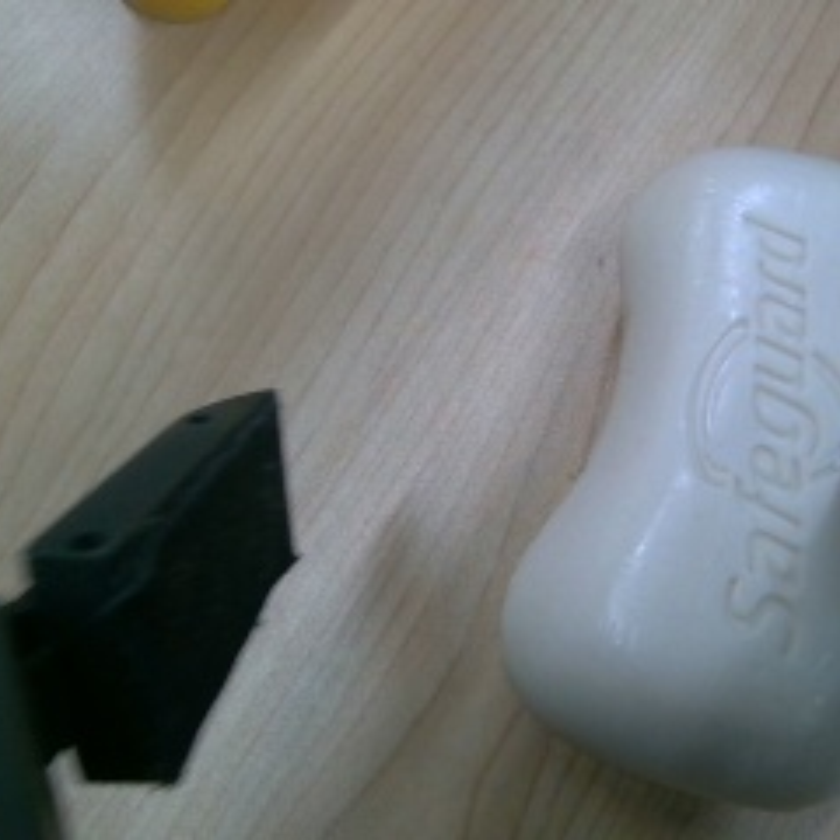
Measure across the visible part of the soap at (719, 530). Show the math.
Physical size ≈ 8.9 cm
Opposite edges: (673, 786), (787, 155)
Apparent size = √((787 - 673)² + (786 - 155)²) = 641 px
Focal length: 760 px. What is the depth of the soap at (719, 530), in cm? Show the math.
Depth = focal length · physical size / apparent size = 760 · 8.9 / 641 = 10.6 cm
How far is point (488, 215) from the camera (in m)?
0.140
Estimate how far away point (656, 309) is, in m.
0.109
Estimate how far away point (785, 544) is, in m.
0.086
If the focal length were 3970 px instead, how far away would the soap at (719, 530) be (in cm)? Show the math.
Depth = focal length · physical size / apparent size = 3970 · 8.9 / 641 = 55.1 cm
